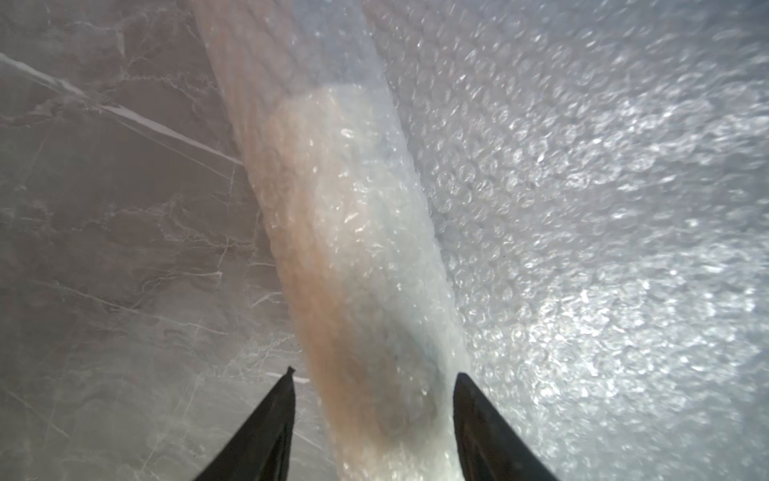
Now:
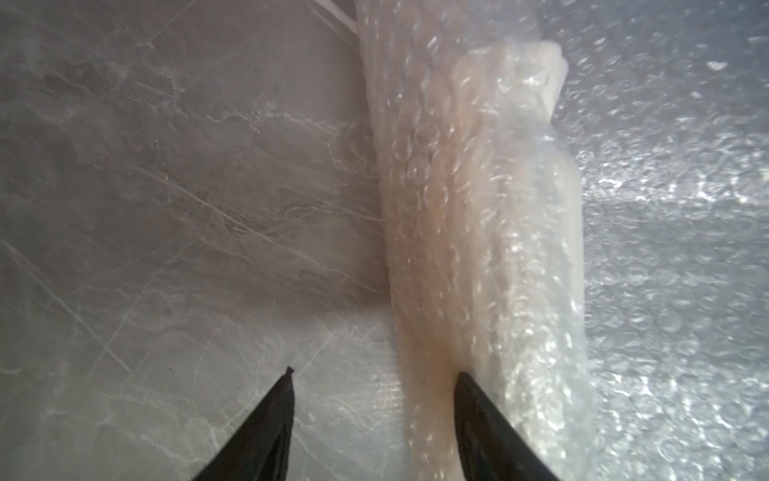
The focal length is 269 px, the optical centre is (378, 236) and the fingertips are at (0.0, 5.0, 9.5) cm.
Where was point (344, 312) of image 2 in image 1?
[204, 357]
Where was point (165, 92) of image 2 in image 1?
[41, 219]
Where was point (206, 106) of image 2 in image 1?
[69, 221]
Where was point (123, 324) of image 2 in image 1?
[56, 402]
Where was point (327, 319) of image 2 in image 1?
[193, 365]
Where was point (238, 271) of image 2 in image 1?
[122, 342]
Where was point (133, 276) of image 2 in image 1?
[54, 364]
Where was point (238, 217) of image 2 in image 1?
[111, 300]
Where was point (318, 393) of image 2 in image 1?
[202, 427]
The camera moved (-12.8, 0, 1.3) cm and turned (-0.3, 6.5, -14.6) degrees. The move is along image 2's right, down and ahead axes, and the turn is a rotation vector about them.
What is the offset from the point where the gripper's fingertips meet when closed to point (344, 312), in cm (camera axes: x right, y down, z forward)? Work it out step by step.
In image 1: (204, 357)
Lens distortion: small
With the camera's turn undone = (204, 357) rotated by (0.3, -6.5, 14.6) degrees = (130, 310)
Shift in x = 130 - 344 = -214 px
Pixels from centre = 130 - 378 = -248 px
Depth = (focal length * move right - pixels from centre * move ahead) / shift = (269 * (-12.8) - (-248) * 1.3) / (-214) = (-3443.2 - (-322.4)) / (-214) = -3120.8 / (-214) = 14.6 cm
Right of the camera ≈ -1.9 cm
Down from the camera ≈ 3.9 cm
From the fingertips = (right, down, depth) - fingertips = (-1.9, 3.9, 14.6) - (0.0, 5.0, 9.5) = (-1.9, -1.1, 5.1) cm
Would closing now pinch that exact spot? no
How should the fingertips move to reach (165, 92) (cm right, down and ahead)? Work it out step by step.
In image 1: (41, 219)
Lens distortion: small
With the camera's turn undone = (41, 219) rotated by (0.3, -6.5, 14.6) degrees = (-32, 111)
Shift in x = -32 - 165 = -197 px
Pixels from centre = -32 - 378 = -410 px
Depth = (focal length * move right - pixels from centre * move ahead) / shift = (269 * (-12.8) - (-410) * 1.3) / (-197) = (-3443.2 - (-533)) / (-197) = -2910.2 / (-197) = 14.8 cm
Right of the camera ≈ -11.7 cm
Down from the camera ≈ -7.5 cm
From the fingertips = (right, down, depth) - fingertips = (-11.7, -7.5, 14.8) - (0.0, 5.0, 9.5) = (-11.7, -12.5, 5.3) cm
Would closing now pinch that exact spot? no
